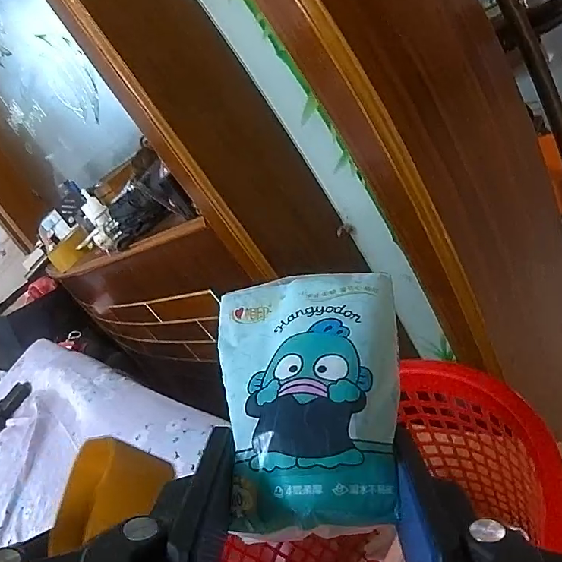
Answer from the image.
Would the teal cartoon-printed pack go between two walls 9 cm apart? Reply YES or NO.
YES

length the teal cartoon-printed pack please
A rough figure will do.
6 cm

